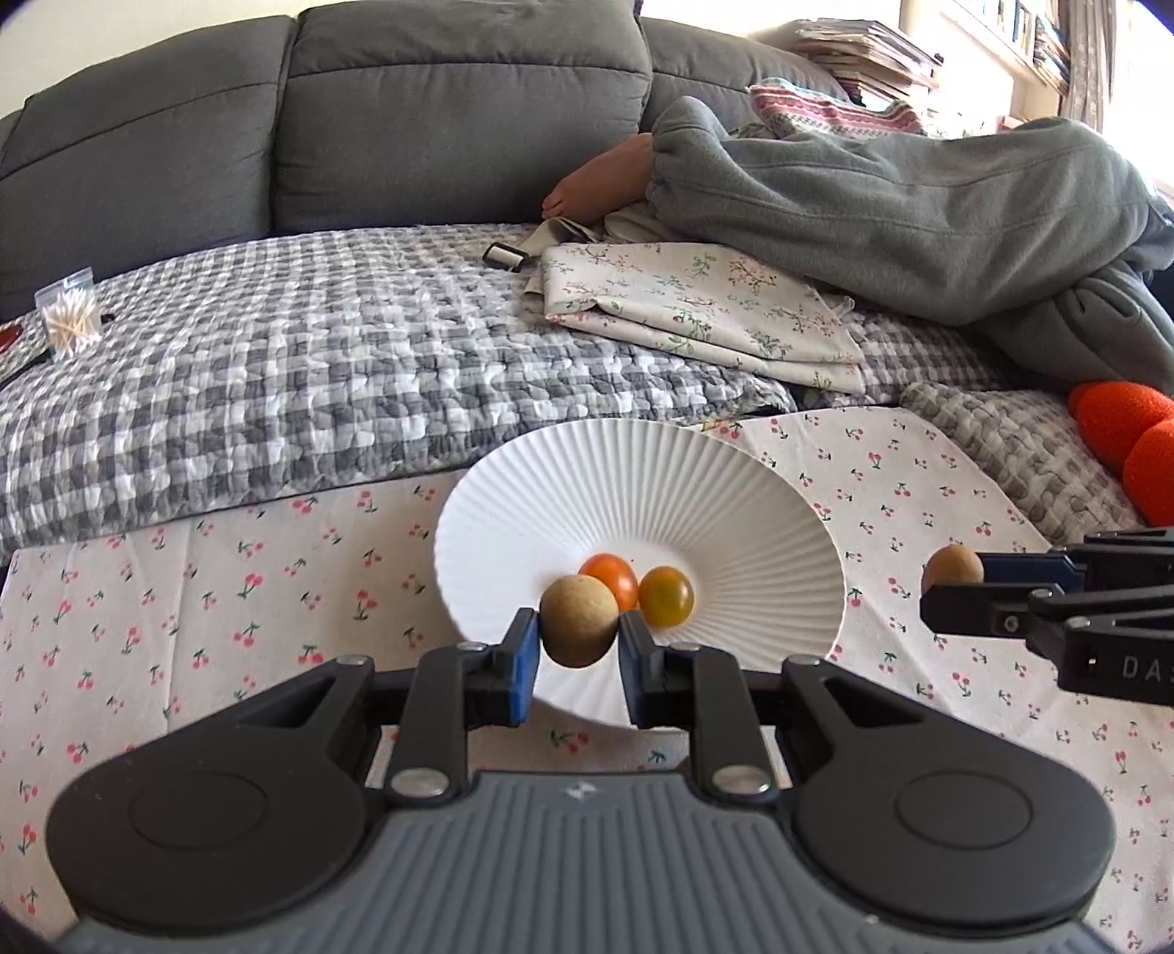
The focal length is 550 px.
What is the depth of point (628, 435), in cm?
35.3
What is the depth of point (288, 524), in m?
0.31
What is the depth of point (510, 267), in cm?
56.0
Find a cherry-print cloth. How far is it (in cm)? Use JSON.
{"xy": [219, 588], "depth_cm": 27.1}
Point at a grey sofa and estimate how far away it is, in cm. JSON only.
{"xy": [439, 111], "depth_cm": 63.5}
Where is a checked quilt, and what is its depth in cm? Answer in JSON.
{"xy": [293, 382], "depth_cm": 33.9}
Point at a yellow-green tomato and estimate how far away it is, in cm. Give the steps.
Pixel: (667, 596)
Endpoints: (658, 567), (674, 627)
Size in the image = sqrt((674 - 658)**2 + (627 - 567)**2) = 62 px
Actual size ~ 3.2 cm
Depth = focal length * actual size / size in the image = 550 * 3.2 / 62 = 28.4 cm
